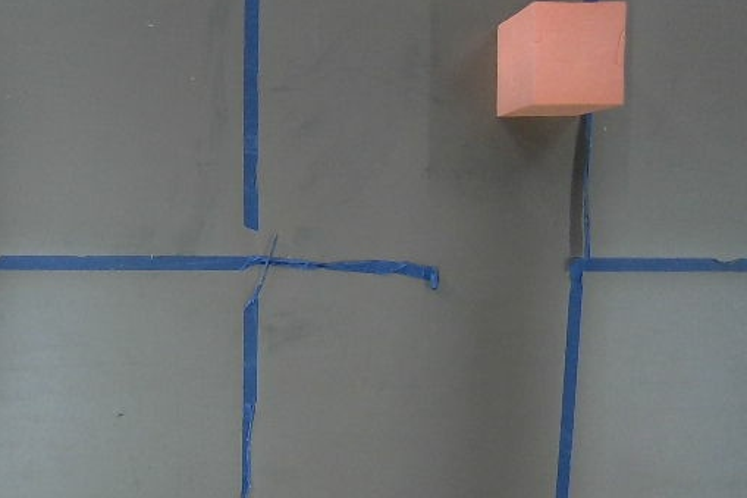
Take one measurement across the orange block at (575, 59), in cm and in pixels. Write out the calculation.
Physical size ≈ 7.7 cm
Opposite edges: (498, 59), (622, 59)
Size in the image = 622 - 498 = 124 px
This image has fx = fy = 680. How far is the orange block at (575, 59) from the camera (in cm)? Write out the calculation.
Distance from the camera = focal length * physical size / size in the image = 680 * 7.7 / 124 = 42.2 cm
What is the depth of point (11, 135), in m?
0.46
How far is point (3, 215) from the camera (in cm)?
46.5
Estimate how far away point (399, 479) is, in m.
0.50
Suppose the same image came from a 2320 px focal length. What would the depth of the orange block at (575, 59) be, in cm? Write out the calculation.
Distance from the camera = focal length * physical size / size in the image = 2320 * 7.7 / 124 = 144.1 cm
